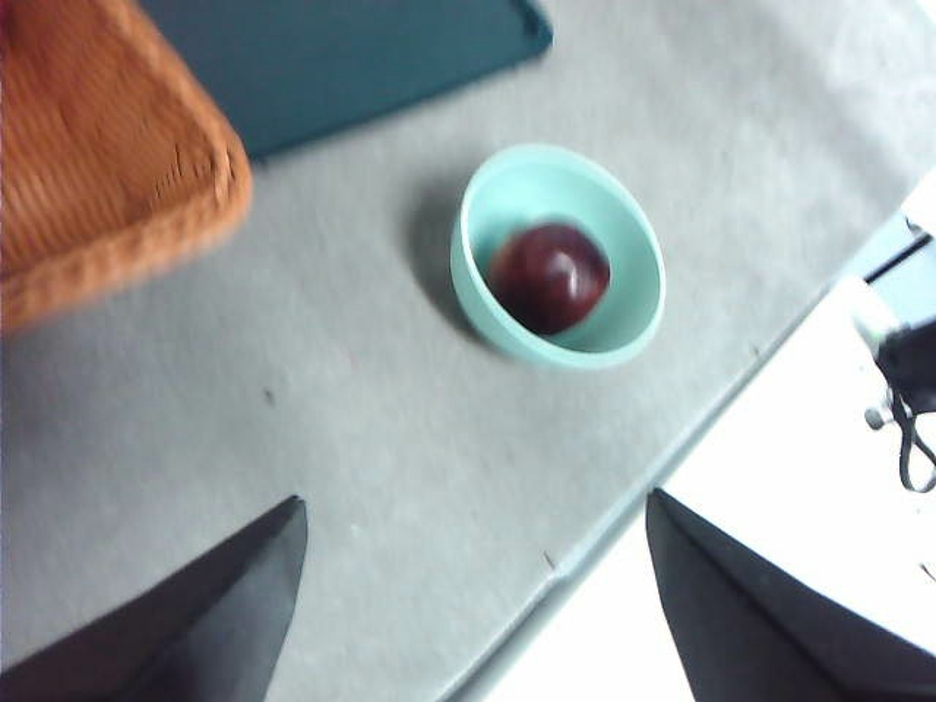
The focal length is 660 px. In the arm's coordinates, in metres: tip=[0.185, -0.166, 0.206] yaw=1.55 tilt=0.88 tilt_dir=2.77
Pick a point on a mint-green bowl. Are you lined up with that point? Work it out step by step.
Mint-green bowl: at (531, 183)
Spot straight below the gripper: (312, 603)
Error right in the picture ~ 0.091 m
Error up in the picture ~ 0.220 m
Picture right, in the arm's axes = (cos(yaw), sin(yaw)) = (cos(1.55), sin(1.55)) = (0.021, 1.000)
Picture up, in the arm's axes = (-sin(yaw), cos(yaw)) = (-1.000, 0.021)
Move = error right * picture right + error up * picture up = 0.091 * (0.021, 1.000) + 0.220 * (-1.000, 0.021) = (-0.218, 0.096) m
New position = tip + move = (0.185, -0.166) + (-0.218, 0.096) = (-0.033, -0.070) m
Length of the move = sqrt((-0.218)**2 + 0.096**2) = 0.238 m
Lined up (within 0.02 m)? 0.238 >= 0.02, so no
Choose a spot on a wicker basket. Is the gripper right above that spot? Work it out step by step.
Wicker basket: at (127, 171)
Spot straight below the gripper: (312, 603)
Error right in the picture ~ -0.102 m
Error up in the picture ~ 0.170 m
Picture right, in the arm's axes = (cos(yaw), sin(yaw)) = (cos(1.55), sin(1.55)) = (0.021, 1.000)
Picture up, in the arm's axes = (-sin(yaw), cos(yaw)) = (-1.000, 0.021)
Move = error right * picture right + error up * picture up = -0.102 * (0.021, 1.000) + 0.170 * (-1.000, 0.021) = (-0.172, -0.098) m
New position = tip + move = (0.185, -0.166) + (-0.172, -0.098) = (0.013, -0.264) m
Length of the move = sqrt((-0.172)**2 + (-0.098)**2) = 0.198 m
Lined up (within 0.02 m)? 0.198 >= 0.02, so no
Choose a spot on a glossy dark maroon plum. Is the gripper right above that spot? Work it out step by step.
Glossy dark maroon plum: at (550, 274)
Spot straight below the gripper: (312, 603)
Error right in the picture ~ 0.094 m
Error up in the picture ~ 0.154 m
Picture right, in the arm's axes = (cos(yaw), sin(yaw)) = (cos(1.55), sin(1.55)) = (0.021, 1.000)
Picture up, in the arm's axes = (-sin(yaw), cos(yaw)) = (-1.000, 0.021)
Move = error right * picture right + error up * picture up = 0.094 * (0.021, 1.000) + 0.154 * (-1.000, 0.021) = (-0.152, 0.097) m
New position = tip + move = (0.185, -0.166) + (-0.152, 0.097) = (0.033, -0.069) m
Length of the move = sqrt((-0.152)**2 + 0.097**2) = 0.180 m
Lined up (within 0.02 m)? 0.180 >= 0.02, so no
